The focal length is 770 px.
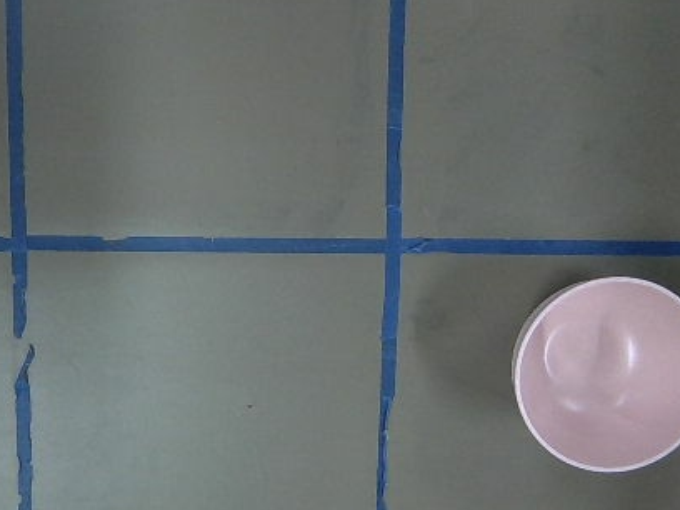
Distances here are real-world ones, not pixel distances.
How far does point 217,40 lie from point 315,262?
0.15 meters

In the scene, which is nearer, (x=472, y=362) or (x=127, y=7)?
(x=127, y=7)

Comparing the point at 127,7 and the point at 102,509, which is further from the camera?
the point at 102,509

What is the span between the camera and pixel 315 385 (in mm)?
515

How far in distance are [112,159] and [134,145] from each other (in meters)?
0.02

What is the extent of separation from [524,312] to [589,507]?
144 millimetres

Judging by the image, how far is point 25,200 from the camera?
49.0 centimetres

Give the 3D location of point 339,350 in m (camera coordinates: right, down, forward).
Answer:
(-0.001, 0.064, 0.514)

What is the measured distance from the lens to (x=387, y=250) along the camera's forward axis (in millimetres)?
509

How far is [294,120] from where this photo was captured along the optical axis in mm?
497

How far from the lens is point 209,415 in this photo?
1.679 feet

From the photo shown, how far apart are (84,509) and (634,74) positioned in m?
0.46

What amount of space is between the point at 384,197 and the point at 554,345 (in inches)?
5.92

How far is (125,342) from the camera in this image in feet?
1.65

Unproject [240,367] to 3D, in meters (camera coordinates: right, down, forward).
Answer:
(-0.066, 0.075, 0.510)

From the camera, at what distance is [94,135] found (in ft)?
1.60

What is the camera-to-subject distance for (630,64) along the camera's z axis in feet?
1.66

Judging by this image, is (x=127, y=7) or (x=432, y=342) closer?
(x=127, y=7)

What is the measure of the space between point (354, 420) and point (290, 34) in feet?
0.84

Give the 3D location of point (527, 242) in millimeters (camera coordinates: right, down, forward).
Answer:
(123, -8, 516)

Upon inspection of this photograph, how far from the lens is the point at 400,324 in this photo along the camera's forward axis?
51.5 centimetres
